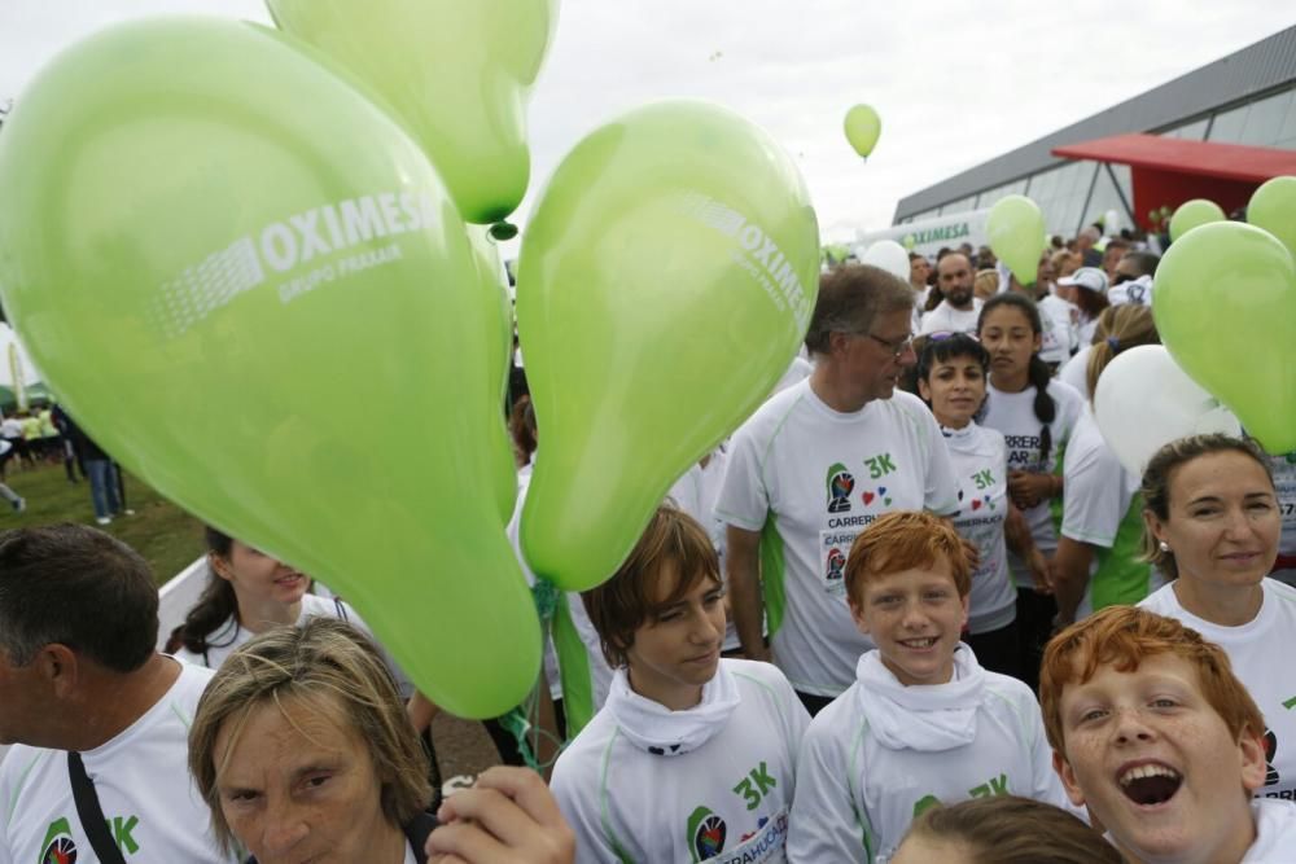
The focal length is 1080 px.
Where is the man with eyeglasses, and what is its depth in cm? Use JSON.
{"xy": [828, 481], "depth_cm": 204.0}
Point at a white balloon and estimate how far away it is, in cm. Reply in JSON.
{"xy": [1154, 406], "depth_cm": 211.1}
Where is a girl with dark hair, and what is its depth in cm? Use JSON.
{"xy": [1028, 444], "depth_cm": 265.5}
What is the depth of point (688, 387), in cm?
119.1
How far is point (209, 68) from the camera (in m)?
0.99
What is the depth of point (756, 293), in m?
1.21
